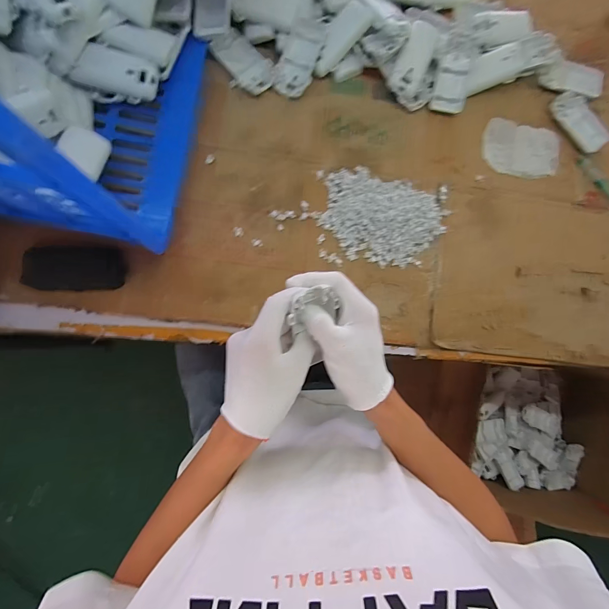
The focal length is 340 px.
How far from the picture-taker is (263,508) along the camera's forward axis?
0.275m

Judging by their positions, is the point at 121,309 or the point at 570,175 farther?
the point at 570,175

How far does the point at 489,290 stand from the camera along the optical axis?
0.456 meters

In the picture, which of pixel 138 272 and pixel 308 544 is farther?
pixel 138 272

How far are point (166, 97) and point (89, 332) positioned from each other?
31.2 cm

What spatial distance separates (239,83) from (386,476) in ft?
1.664

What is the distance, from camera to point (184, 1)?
1.369 ft

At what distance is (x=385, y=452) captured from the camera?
1.122ft

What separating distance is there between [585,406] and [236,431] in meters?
0.831

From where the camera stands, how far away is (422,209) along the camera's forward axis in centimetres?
45.1

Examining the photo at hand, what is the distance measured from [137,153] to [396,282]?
1.232 feet

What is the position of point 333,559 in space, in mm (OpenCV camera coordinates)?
(20, 173, 224)

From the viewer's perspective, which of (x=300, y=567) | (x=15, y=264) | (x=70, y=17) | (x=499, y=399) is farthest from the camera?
(x=499, y=399)

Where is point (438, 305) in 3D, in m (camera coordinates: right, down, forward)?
(0.184, 0.001, 0.455)

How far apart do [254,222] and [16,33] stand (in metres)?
0.294

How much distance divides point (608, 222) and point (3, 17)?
77.0 centimetres

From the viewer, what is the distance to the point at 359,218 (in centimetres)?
45.5

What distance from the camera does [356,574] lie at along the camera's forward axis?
0.698 feet

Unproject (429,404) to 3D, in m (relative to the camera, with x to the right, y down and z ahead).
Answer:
(0.377, 0.303, 0.997)

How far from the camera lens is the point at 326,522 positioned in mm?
253

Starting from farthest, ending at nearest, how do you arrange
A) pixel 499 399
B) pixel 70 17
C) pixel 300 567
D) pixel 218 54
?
pixel 499 399
pixel 218 54
pixel 70 17
pixel 300 567

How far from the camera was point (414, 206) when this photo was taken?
450 millimetres

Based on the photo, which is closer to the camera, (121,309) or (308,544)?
(308,544)
